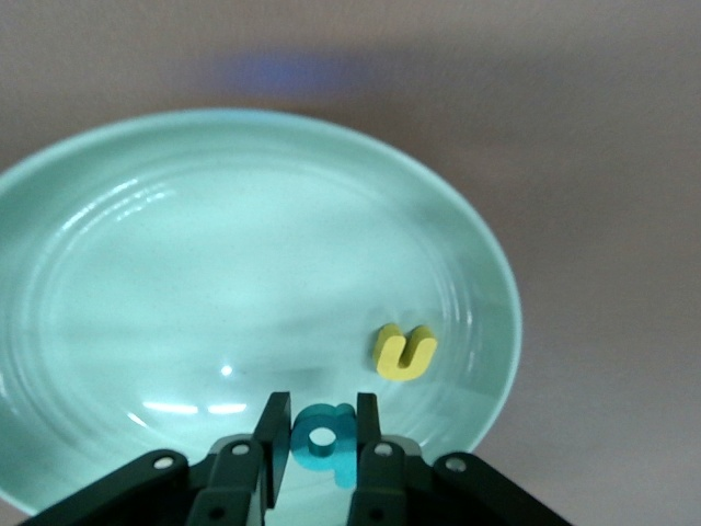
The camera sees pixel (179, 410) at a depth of 17.3 cm.
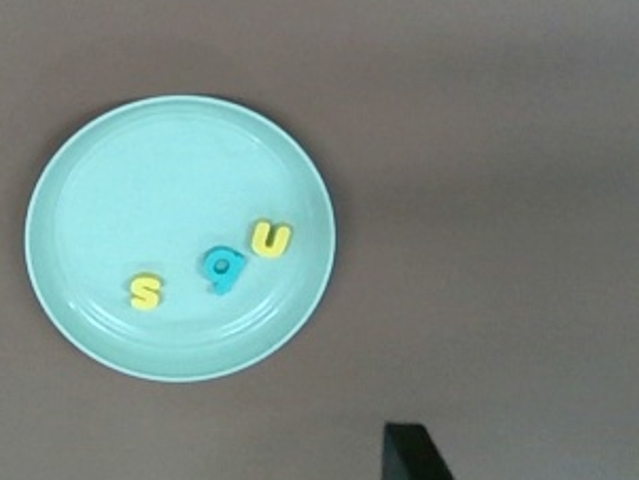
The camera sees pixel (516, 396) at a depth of 64.0 cm.
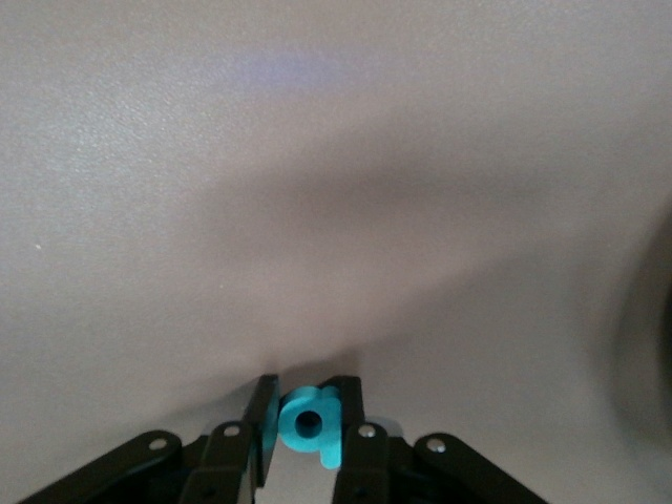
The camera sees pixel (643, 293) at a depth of 15.9 cm.
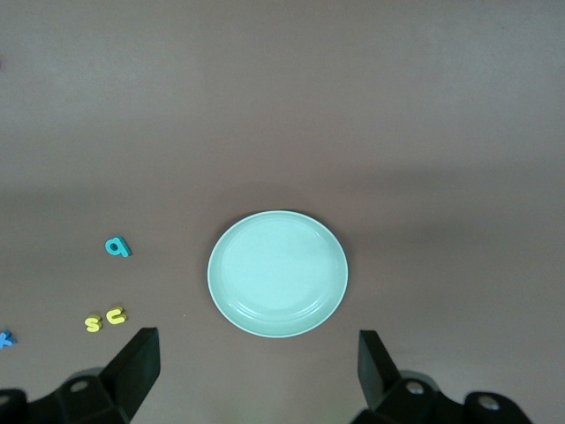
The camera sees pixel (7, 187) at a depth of 45.5 cm.
